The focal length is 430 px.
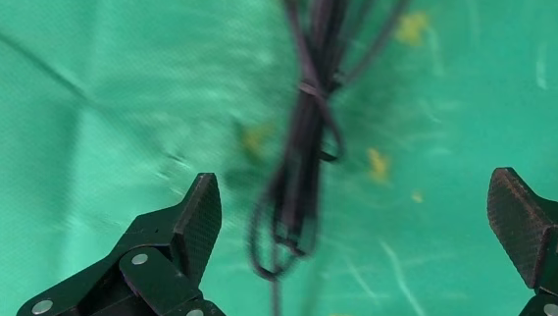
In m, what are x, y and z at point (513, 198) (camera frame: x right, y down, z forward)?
(0.072, 0.013, 0.125)

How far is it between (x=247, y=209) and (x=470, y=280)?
120 millimetres

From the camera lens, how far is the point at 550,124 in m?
0.19

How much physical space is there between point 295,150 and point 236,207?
0.03m

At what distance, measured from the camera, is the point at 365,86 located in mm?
165

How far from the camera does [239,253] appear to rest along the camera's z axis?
16.8 centimetres

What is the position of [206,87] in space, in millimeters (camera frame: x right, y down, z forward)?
(-24, -24, 150)

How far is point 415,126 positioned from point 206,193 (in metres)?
0.09

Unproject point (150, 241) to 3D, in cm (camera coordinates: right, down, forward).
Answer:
(-3.2, 2.1, 11.0)

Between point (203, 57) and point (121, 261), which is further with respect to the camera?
point (203, 57)

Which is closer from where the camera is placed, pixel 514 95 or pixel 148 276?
pixel 148 276

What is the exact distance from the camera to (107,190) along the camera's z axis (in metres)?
0.15

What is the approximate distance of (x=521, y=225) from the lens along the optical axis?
0.393 feet

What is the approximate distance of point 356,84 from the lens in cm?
16.3

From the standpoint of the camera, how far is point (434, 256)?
0.635 ft

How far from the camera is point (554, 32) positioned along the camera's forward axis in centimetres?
18.1

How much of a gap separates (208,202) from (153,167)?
1.16 inches

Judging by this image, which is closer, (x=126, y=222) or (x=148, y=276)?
(x=148, y=276)

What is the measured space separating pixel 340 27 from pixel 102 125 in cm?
8.7

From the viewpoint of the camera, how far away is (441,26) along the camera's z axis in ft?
0.55
